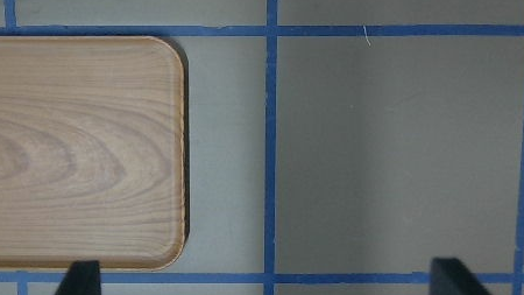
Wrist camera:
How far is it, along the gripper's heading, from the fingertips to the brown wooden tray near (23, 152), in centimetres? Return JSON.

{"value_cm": 34.8}

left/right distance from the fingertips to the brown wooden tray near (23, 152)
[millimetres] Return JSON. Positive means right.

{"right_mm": -201}

